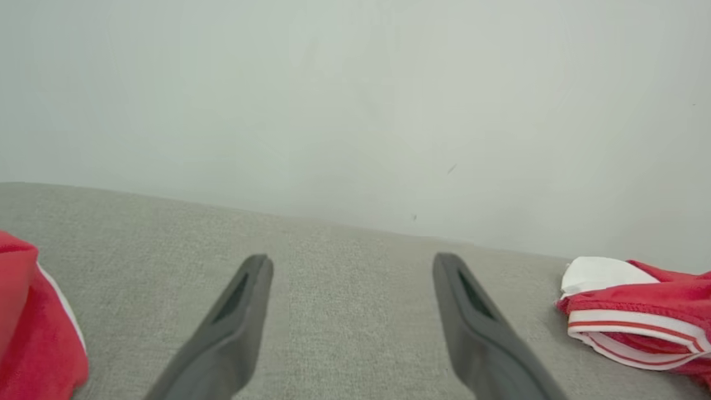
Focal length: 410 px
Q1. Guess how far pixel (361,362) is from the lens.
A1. Estimated at 23.3 centimeters.

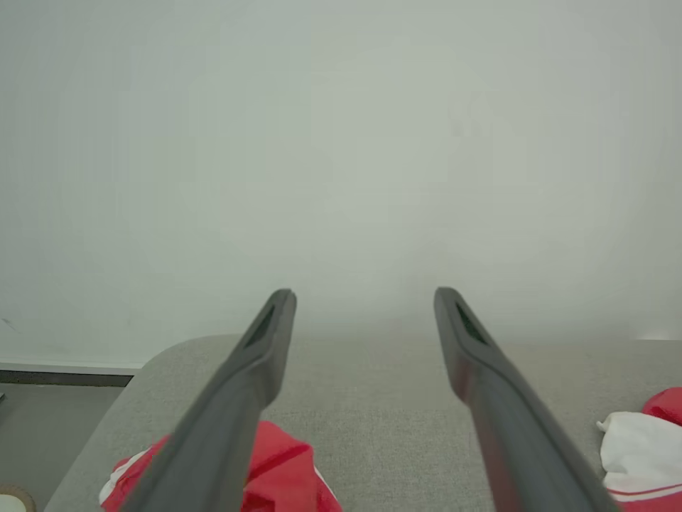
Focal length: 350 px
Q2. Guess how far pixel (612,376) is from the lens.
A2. Estimated at 39.4 centimeters.

